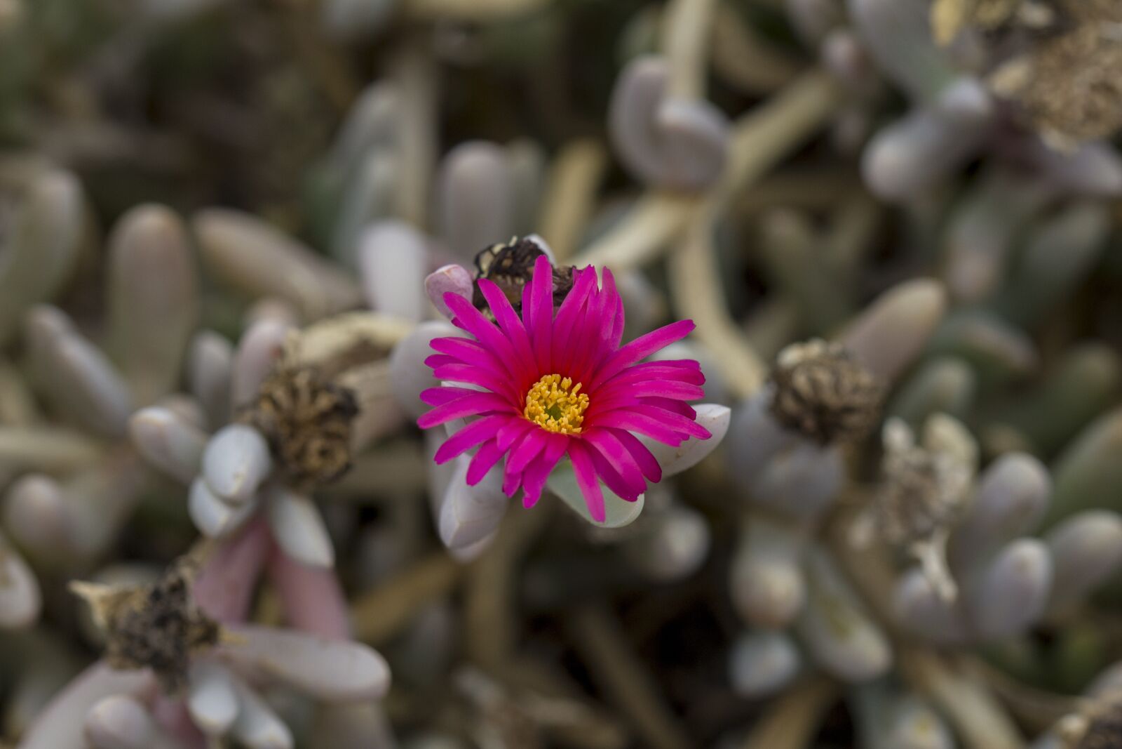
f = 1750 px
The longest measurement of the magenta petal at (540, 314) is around 1.5cm.
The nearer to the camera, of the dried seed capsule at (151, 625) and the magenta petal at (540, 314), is the magenta petal.
